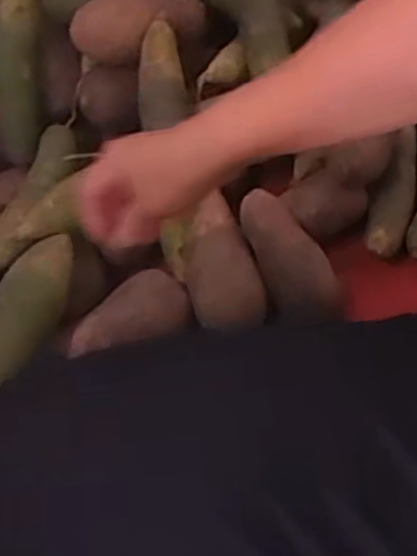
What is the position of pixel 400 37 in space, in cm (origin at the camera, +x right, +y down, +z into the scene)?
(10.2, -12.7, 35.3)

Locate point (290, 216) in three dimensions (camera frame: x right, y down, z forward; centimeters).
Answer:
(8.9, -6.6, 73.3)

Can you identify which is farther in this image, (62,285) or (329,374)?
(62,285)

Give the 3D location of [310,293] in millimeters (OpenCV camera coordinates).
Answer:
(111, 17, 735)

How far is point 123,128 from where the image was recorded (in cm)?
83.4

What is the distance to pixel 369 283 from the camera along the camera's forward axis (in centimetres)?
74.3

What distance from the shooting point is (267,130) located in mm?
402

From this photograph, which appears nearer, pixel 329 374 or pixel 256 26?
pixel 329 374

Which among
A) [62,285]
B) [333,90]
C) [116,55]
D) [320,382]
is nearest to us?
[320,382]

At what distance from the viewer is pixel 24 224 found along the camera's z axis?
0.726m

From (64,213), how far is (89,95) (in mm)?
165

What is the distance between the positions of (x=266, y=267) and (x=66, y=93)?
0.331m

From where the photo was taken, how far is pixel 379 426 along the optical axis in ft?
0.927

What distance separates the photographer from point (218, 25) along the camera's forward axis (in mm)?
883

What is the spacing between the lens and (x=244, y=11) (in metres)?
0.804

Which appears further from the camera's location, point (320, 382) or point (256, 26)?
point (256, 26)

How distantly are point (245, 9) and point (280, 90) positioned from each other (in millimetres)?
462

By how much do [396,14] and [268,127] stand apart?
0.095 m

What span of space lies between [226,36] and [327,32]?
548 millimetres

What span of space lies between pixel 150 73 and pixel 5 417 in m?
0.536

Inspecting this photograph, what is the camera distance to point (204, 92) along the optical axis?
79.8cm

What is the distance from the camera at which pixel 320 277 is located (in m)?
0.736

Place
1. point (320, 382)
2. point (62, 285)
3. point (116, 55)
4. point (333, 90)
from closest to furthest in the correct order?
point (320, 382) < point (333, 90) < point (62, 285) < point (116, 55)
